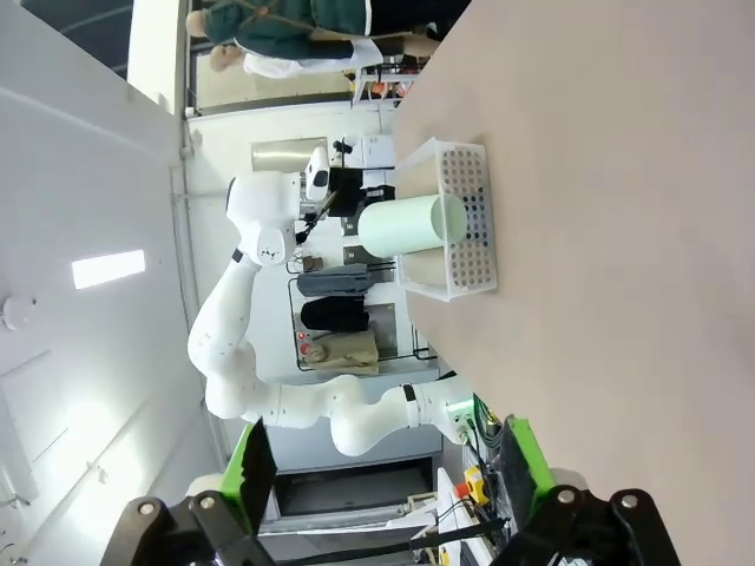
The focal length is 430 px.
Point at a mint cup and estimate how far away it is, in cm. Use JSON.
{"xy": [407, 224], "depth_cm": 54.8}
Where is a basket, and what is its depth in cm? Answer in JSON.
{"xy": [472, 218], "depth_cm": 53.1}
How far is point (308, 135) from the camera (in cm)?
399.1
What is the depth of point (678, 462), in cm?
23.5
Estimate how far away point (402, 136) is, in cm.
101.6
